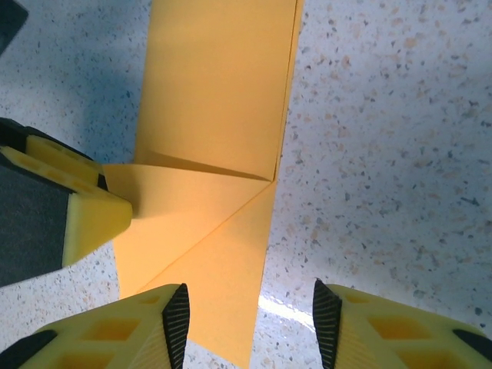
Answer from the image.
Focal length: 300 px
Give the two-axis move, ignoring depth, that centers the gripper on the paper at (218, 100). (Unit: inches)
Answer:
0.7 inches to the left and 1.7 inches up, then it's aligned.
What's the along-axis gap between the gripper tips and the paper at (218, 100)? (Unit: inches)
Answer:
About 3.7 inches, forward only.
